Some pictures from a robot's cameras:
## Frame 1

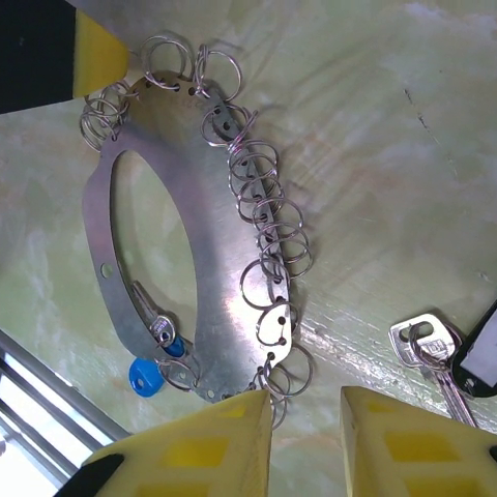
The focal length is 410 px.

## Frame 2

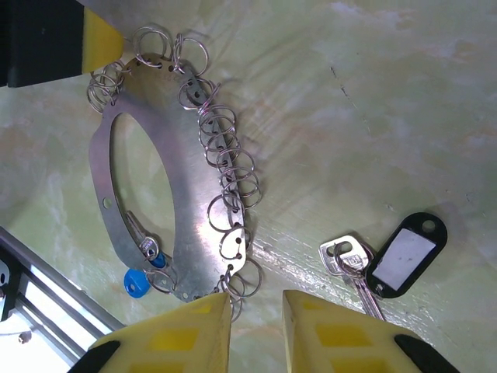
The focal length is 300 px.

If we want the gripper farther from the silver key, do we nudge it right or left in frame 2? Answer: Right
